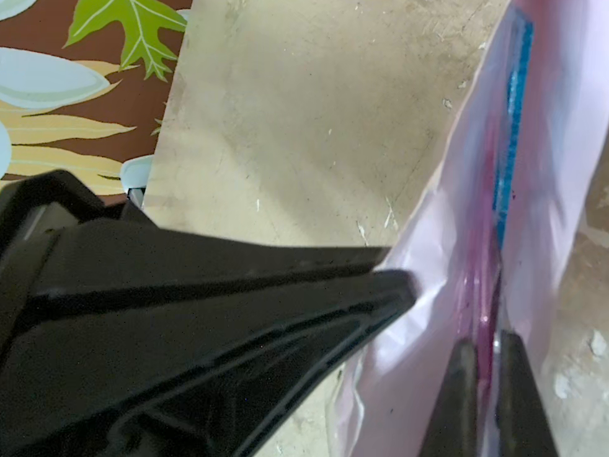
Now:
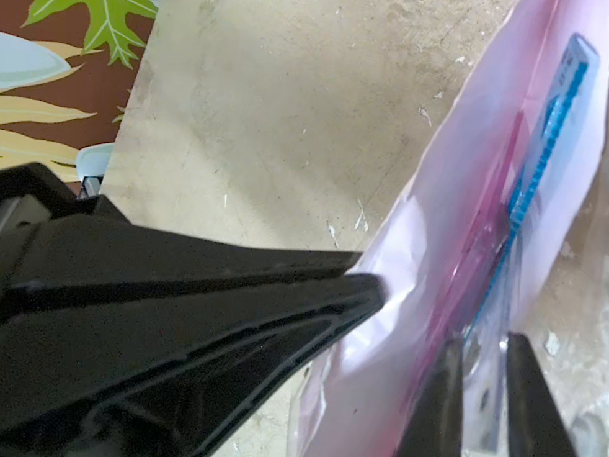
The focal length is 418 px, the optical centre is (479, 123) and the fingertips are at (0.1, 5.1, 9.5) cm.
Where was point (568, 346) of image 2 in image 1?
out of view
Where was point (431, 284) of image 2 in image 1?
[463, 278]
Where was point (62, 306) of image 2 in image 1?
[85, 312]
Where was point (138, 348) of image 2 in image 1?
[162, 354]
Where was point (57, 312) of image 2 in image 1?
[79, 319]
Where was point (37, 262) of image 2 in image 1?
[59, 268]
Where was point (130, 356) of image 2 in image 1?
[154, 362]
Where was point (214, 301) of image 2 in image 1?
[238, 303]
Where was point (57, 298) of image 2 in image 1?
[79, 305]
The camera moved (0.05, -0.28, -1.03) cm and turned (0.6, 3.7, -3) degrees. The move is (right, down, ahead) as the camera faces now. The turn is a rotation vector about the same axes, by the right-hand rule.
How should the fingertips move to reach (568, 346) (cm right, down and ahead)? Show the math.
Same point in image 1: out of view, so can't triangulate
Depth ≈ 15.5 cm
Right of the camera ≈ 3.3 cm
Down from the camera ≈ 7.7 cm
Offset = (right, down, depth) − fingertips = (3.3, 7.7, 15.5) − (0.1, 5.1, 9.5) = (3.2, 2.6, 6.0) cm
Between the fingers? no
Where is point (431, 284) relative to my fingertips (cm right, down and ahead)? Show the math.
Same point in image 1: (463, 278)
Lens distortion: small
With the camera's turn undone = (463, 278) rotated by (-0.6, -3.7, 3) degrees = (427, 282)
Disparity in x = 427 − 431 = -4 px, too small to triangulate
Depth ≈ 12.4 cm
Right of the camera ≈ -1.4 cm
Down from the camera ≈ 4.4 cm
Offset = (right, down, depth) − fingertips = (-1.4, 4.4, 12.4) − (0.1, 5.1, 9.5) = (-1.5, -0.7, 2.9) cm
Between the fingers? no
